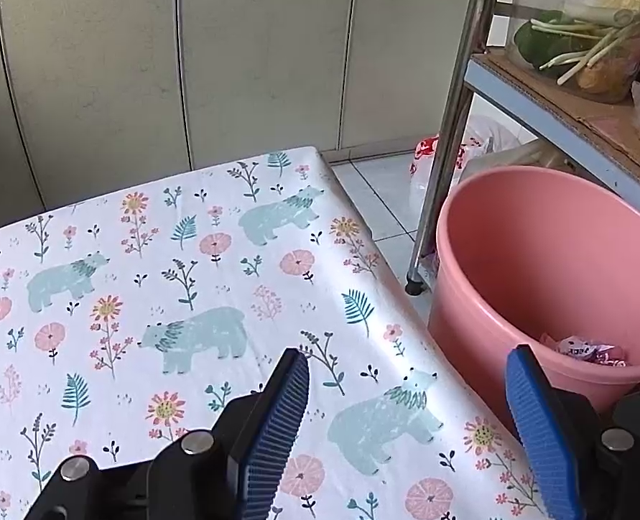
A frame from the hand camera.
Input: the spot at (x=272, y=149) further than 600 millimetres from cam
Reply YES or NO.
Output: YES
Input: the spot at (x=599, y=386) further than 96 millimetres from cam
Reply YES or NO.
Output: YES
Input: the spot at (x=276, y=401) further than 240 millimetres from cam
Reply YES or NO.
Output: NO
Input: the spot at (x=402, y=157) further than 2600 millimetres from cam
Reply YES or NO.
Output: NO
